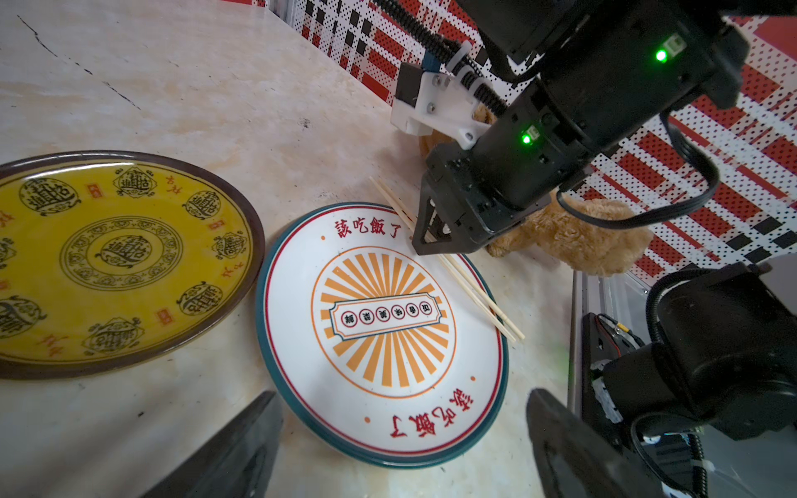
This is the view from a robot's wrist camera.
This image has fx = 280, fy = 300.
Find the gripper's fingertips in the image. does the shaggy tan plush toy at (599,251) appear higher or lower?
In the image, the shaggy tan plush toy at (599,251) appears higher than the gripper's fingertips.

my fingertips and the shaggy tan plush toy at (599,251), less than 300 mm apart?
Yes

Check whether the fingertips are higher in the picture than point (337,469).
Yes.

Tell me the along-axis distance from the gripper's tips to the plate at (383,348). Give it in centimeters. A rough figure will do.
Roughly 9 cm ahead of the tips.

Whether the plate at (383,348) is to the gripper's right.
No

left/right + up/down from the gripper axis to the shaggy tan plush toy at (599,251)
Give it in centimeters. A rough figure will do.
Move the gripper 18 cm right and 3 cm down.

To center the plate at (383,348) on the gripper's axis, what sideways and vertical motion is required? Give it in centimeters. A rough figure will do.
In the gripper's own frame, pointing the fingers straight at the plate at (383,348) calls for a shift of 1 cm left and 7 cm down.

